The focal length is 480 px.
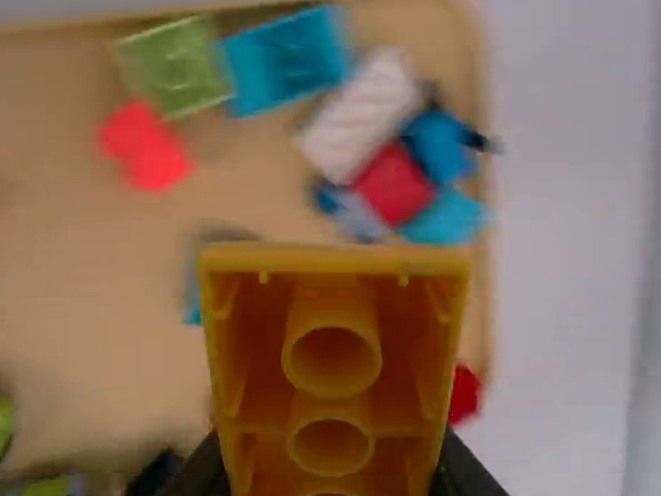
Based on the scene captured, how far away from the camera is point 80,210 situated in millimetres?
200

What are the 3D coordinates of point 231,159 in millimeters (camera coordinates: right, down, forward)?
(-46, -41, 222)

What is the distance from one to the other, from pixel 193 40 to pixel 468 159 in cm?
14.0

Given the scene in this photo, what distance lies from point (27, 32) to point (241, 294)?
177 mm

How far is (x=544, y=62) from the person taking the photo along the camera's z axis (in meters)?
0.294

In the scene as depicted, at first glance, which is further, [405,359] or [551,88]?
[551,88]

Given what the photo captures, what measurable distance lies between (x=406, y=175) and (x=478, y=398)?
0.530 ft

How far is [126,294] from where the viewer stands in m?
0.217

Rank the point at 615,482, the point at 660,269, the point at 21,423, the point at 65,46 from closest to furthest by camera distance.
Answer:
the point at 65,46 → the point at 21,423 → the point at 660,269 → the point at 615,482

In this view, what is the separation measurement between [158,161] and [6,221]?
70 mm

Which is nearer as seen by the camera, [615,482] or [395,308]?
[395,308]

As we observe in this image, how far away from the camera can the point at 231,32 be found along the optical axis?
0.206 metres

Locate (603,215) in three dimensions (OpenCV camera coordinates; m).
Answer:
(0.204, -0.024, 0.354)

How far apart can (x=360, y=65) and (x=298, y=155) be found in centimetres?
5.2

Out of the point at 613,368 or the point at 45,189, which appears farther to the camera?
the point at 613,368

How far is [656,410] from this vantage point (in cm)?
44.3

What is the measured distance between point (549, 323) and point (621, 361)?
0.116m

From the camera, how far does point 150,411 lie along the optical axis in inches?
9.25

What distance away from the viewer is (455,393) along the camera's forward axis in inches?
11.57

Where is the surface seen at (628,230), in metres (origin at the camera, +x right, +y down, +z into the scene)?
(0.234, -0.014, 0.372)

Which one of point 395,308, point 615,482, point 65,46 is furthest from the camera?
point 615,482

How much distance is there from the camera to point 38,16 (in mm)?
178

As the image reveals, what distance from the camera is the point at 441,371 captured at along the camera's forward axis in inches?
2.44
